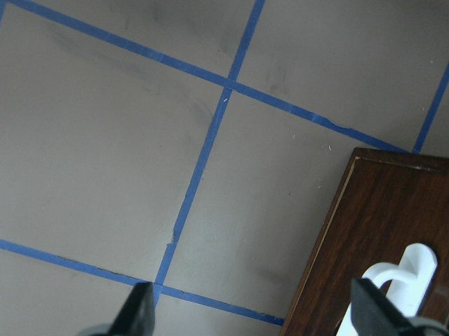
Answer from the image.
Say whether the arm needs to shift left or right to align with the white handle.
1) left
2) right

2

would 3 centimetres of forward travel leave the gripper short of the white handle
1) Yes
2) No

1

